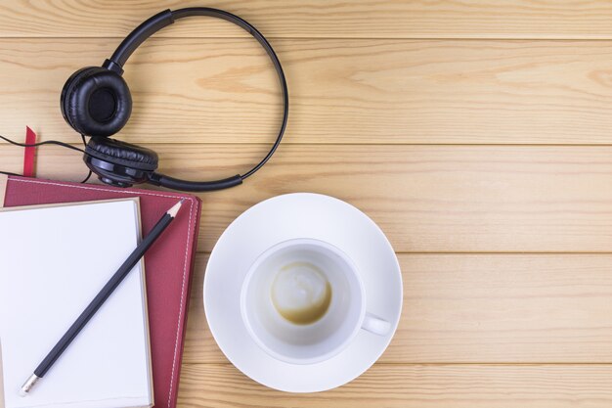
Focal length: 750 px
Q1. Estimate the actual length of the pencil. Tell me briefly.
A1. 7.4 inches end to end.

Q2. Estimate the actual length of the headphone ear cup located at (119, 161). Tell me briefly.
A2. 2.0 inches end to end.

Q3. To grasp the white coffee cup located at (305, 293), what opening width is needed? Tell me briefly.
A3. Somewhere near 3.6 inches.

